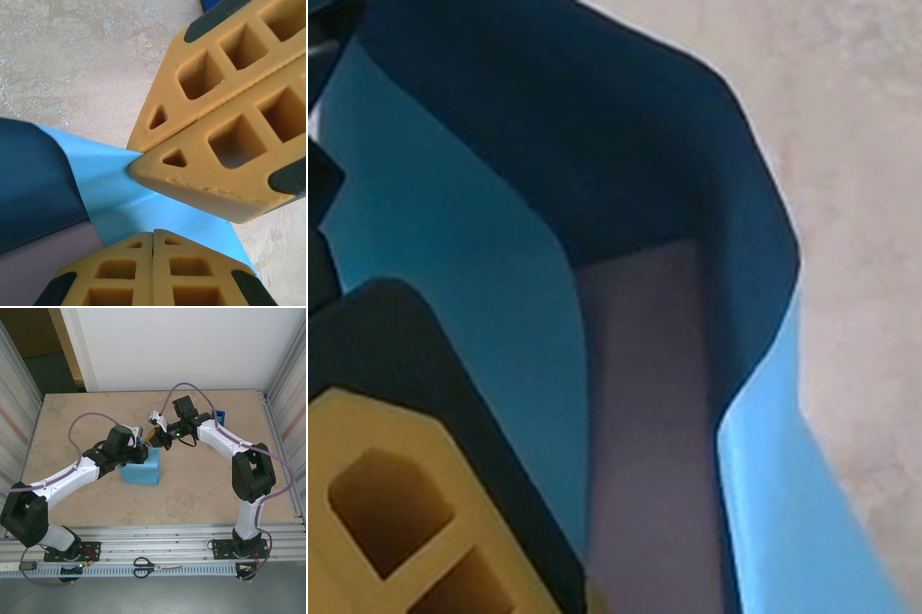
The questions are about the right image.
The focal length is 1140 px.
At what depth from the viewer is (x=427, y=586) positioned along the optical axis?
102 mm

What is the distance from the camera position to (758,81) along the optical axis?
42.8 cm

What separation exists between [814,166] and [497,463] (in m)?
0.293

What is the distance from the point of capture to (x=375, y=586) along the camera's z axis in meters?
0.097

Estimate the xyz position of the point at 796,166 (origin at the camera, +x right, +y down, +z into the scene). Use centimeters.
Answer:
(6.3, -4.9, 39.3)

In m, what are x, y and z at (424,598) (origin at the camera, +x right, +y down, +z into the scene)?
(-0.018, 0.028, 0.112)

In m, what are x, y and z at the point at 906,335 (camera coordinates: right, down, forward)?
(0.087, 0.009, 0.331)

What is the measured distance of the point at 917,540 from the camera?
0.289 meters

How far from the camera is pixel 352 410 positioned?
0.105 meters

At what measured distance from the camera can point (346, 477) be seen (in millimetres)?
103

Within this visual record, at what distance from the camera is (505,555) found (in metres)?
0.112

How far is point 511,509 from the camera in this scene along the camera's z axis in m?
0.115

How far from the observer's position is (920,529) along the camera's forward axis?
0.290m
